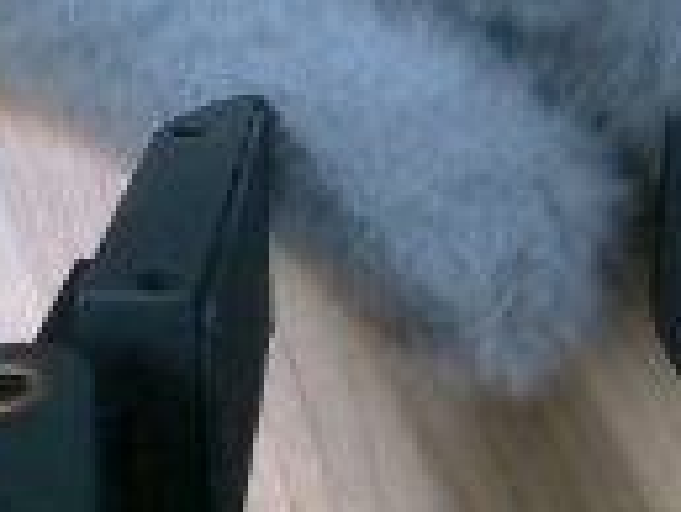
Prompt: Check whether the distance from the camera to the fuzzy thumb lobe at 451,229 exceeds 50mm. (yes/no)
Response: Yes.

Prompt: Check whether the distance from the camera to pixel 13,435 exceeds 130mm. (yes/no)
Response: No.

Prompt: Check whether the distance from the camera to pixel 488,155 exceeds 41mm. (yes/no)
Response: Yes.

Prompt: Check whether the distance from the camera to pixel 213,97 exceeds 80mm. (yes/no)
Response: Yes.

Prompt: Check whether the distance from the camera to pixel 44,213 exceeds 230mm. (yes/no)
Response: No.

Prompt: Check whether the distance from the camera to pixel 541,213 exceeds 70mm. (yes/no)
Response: Yes.

